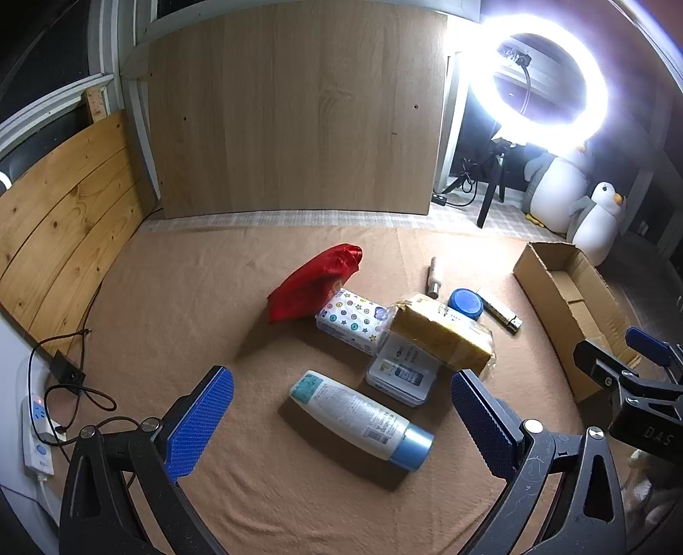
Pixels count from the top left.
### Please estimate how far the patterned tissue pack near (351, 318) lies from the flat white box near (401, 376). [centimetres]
8.2

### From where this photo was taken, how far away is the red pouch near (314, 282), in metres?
0.263

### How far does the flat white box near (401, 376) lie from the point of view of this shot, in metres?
0.249

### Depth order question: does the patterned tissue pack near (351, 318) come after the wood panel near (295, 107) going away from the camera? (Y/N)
N.

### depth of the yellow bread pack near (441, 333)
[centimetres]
24.0

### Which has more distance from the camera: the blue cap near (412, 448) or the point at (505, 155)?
point at (505, 155)

